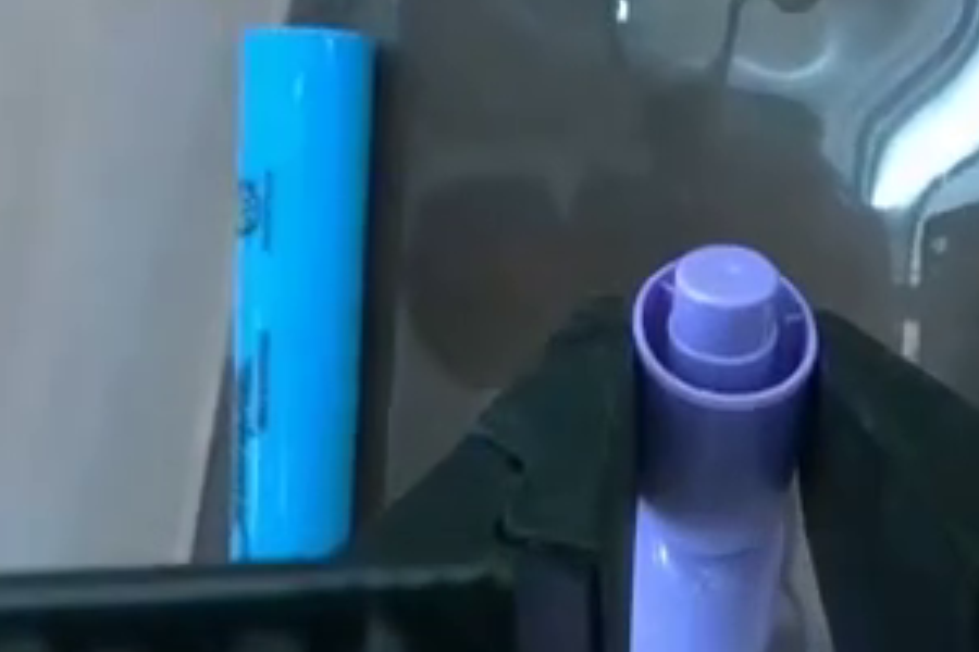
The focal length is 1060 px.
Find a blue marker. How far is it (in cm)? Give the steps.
Pixel: (301, 278)
Edge pixels: (234, 293), (365, 299)
Span in the image = sqrt((365 - 234)^2 + (299 - 293)^2) = 131 px
Real span: about 1.8 cm
Depth = focal length * real span / span in the image = 1060 * 1.8 / 131 = 14.6 cm
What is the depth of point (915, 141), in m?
0.16
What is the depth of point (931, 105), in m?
0.16
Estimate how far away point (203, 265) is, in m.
0.17
